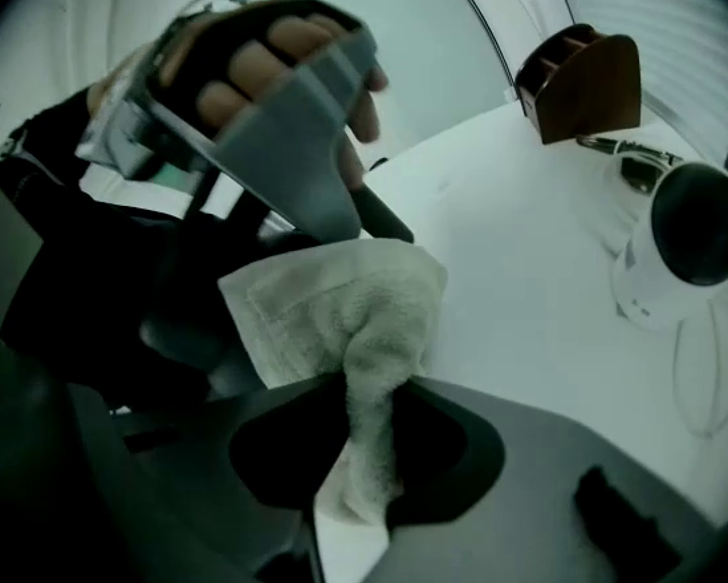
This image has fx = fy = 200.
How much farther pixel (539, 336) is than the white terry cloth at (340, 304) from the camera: 3 centimeters.
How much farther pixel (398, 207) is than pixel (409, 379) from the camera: 24 centimeters.
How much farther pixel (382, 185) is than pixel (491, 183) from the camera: 19 centimeters.
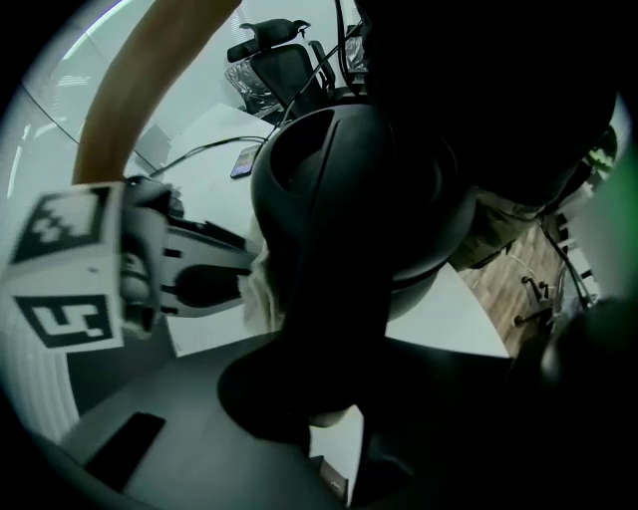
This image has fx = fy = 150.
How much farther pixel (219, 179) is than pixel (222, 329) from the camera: 16 centimeters.
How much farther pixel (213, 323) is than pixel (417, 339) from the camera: 6 centimeters.
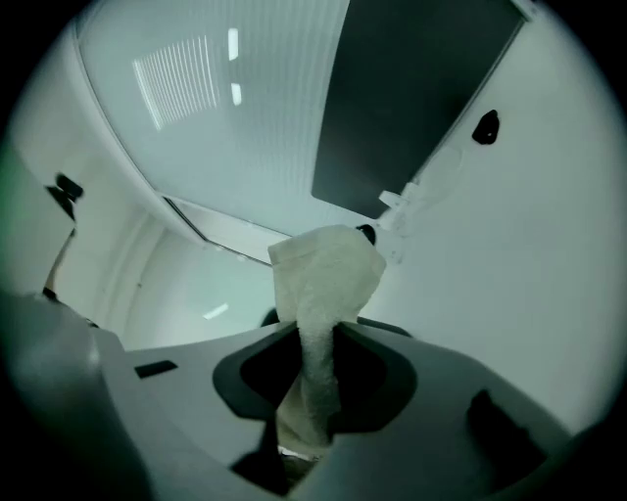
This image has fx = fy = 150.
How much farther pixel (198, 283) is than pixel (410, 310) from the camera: 134 centimeters.
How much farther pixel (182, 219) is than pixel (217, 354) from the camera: 123 centimeters.
